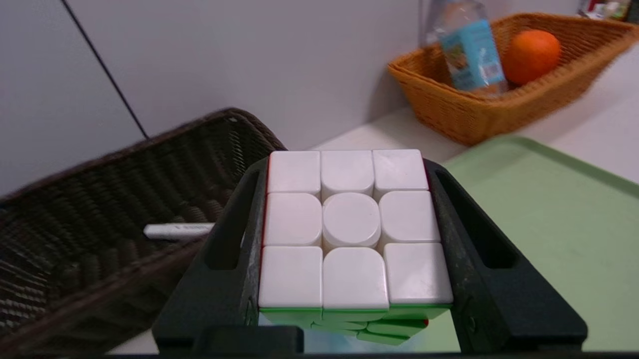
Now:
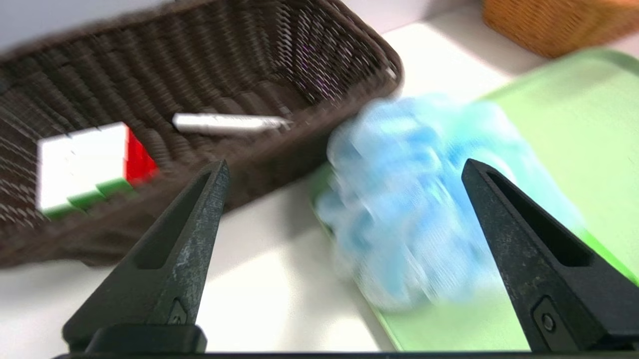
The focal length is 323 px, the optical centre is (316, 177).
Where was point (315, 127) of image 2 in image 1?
hidden
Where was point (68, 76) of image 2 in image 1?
[61, 204]
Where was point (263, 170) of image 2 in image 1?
hidden
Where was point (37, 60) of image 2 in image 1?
[37, 196]
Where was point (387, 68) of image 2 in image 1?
hidden
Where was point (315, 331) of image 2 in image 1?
out of view
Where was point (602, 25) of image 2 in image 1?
[493, 120]
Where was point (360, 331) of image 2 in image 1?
out of view
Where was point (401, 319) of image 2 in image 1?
out of view
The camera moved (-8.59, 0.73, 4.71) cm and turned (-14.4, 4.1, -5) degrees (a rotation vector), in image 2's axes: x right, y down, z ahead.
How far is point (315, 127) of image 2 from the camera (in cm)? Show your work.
In image 1: hidden, so can't triangulate
Depth ≈ 19.5 cm
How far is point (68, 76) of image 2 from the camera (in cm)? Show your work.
In image 1: (61, 204)
Lens distortion: small
Without the rotation = (61, 204) rotated by (14.4, -4.1, 5) degrees = (18, 96)
Disparity in x = 18 - 68 = -50 px
Pixels from centre = 18 - 316 = -298 px
Depth = (focal length × move right - pixels from centre × move ahead) / disparity = (323 × (-8.59) - (-298) × 4.71) / (-50) = (-2774.57 - (-1403.58)) / (-50) = -1370.99 / (-50) = 27.4 cm
